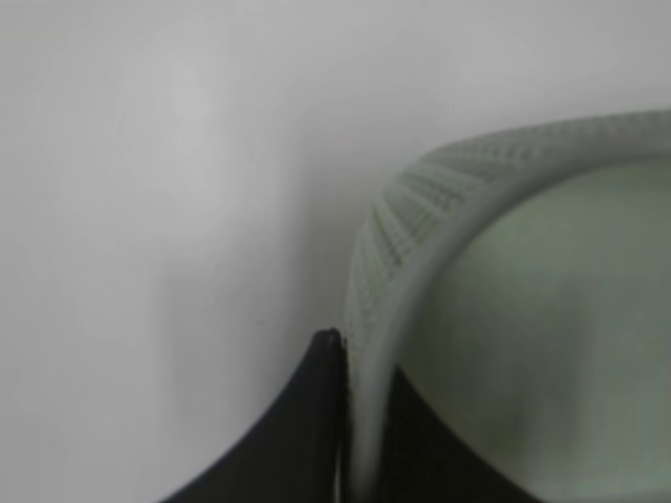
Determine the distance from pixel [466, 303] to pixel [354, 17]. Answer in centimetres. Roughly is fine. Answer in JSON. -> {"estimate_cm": 10}
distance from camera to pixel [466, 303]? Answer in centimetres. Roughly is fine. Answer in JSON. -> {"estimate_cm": 16}
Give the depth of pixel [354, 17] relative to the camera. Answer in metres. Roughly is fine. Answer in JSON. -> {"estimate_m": 0.16}
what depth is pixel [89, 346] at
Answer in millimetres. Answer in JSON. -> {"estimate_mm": 177}
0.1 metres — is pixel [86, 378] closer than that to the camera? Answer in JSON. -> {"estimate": false}
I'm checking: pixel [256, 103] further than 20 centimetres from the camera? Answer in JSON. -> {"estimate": false}
